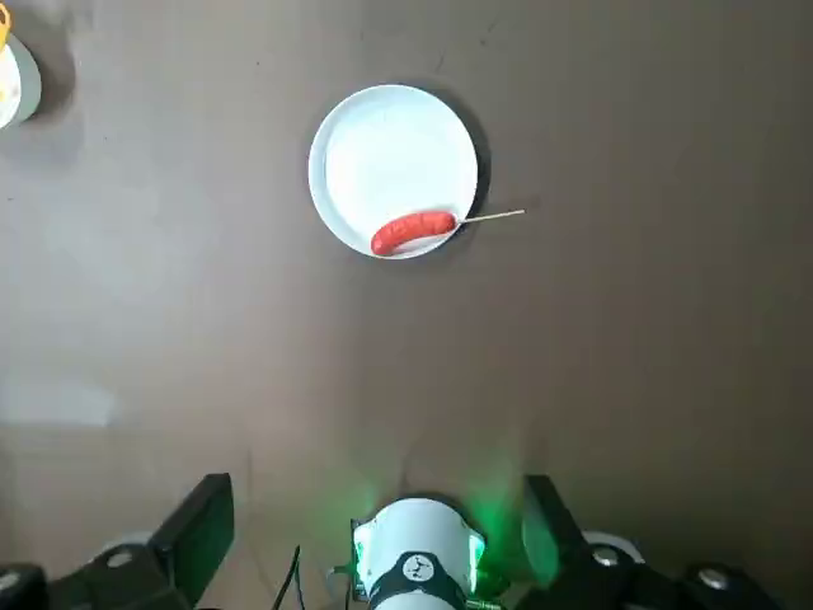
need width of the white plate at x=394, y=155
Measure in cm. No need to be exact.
~18 cm.
